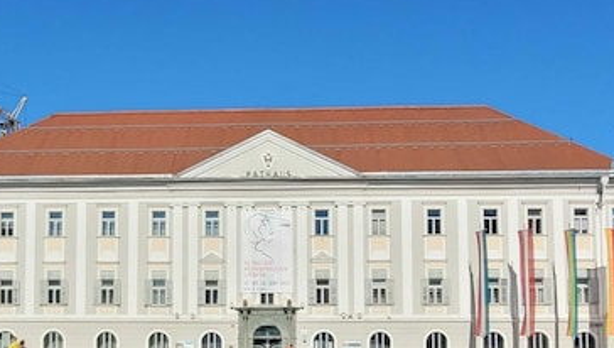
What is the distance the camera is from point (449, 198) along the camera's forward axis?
2274 inches

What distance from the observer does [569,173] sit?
5756 centimetres

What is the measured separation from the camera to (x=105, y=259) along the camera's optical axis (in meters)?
57.5

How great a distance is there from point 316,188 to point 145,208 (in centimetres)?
1107

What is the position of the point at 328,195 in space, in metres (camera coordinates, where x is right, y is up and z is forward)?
(1.33, -1.35, 57.90)

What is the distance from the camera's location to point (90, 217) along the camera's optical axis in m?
58.1

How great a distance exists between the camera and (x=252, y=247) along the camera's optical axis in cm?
5742

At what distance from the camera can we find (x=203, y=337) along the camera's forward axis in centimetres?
5638

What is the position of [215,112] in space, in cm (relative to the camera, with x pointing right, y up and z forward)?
(-675, 451, 6640)

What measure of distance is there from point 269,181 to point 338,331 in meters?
10.4

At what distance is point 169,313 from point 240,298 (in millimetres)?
4581

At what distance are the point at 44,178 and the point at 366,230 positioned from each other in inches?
828

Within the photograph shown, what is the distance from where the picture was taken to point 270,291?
5691cm

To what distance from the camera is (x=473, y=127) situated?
63259 mm

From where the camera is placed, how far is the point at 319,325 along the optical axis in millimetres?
56293

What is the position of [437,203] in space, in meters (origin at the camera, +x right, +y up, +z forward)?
(8.25, -1.88, 57.78)

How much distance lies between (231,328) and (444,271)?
1376 centimetres

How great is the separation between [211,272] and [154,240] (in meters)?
4.27
